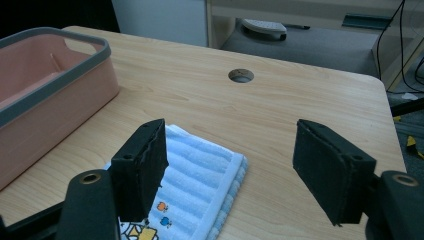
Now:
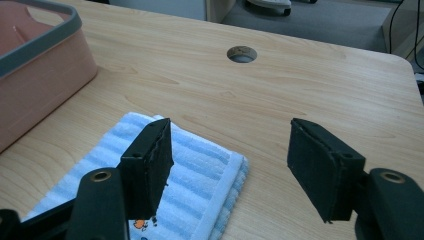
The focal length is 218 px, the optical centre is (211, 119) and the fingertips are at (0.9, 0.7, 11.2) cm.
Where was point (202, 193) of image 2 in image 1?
[210, 184]
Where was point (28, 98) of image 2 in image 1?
[68, 111]
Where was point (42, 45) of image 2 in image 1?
[82, 69]
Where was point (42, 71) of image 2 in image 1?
[80, 89]
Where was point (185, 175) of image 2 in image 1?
[196, 171]
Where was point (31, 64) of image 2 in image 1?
[73, 83]
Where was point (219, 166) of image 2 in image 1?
[224, 163]
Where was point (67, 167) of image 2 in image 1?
[98, 166]
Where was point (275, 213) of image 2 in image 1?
[270, 200]
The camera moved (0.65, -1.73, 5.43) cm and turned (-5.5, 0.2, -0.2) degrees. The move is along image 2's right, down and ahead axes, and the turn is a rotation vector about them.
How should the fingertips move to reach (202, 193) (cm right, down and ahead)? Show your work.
In image 1: (210, 184)
Lens distortion: small
With the camera's turn undone = (210, 184) rotated by (5.5, -0.2, 0.2) degrees = (209, 162)
Shift in y = 162 - 193 = -31 px
Pixels from centre = 162 - 119 = 43 px
Depth = (focal length · move down - pixels from centre · move ahead) / shift = (218 · (-1.73) - 43 · 5.43) / (-31) = (-377.14 - 233.49) / (-31) = -610.63 / (-31) = 19.7 cm
Right of the camera = (x - centre x) · depth / focal length = (202 - 211) · 19.7 / 218 = -0.8 cm
Down from the camera = (y - centre y) · depth / focal length = (193 - 119) · 19.7 / 218 = 6.7 cm
Offset = (right, down, depth) - fingertips = (-0.8, 6.7, 19.7) - (0.9, 0.7, 11.2) = (-1.7, 6.0, 8.5) cm
Between the fingers? no
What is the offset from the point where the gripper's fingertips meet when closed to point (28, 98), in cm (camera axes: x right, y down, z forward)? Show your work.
In image 1: (68, 111)
Lens distortion: small
With the camera's turn undone = (68, 111) rotated by (5.5, -0.2, 0.2) degrees = (66, 89)
Shift in x = 66 - 28 = 38 px
Pixels from centre = 66 - 211 = -145 px
Depth = (focal length · move right - pixels from centre · move ahead) / shift = (218 · 0.65 - (-145) · 5.43) / 38 = (141.7 - (-787.35)) / 38 = 929.05 / 38 = 24.4 cm
Right of the camera ≈ -20.7 cm
Down from the camera ≈ -2.4 cm
Offset = (right, down, depth) - fingertips = (-20.7, -2.4, 24.4) - (0.9, 0.7, 11.2) = (-21.6, -3.1, 13.2) cm
Between the fingers? no
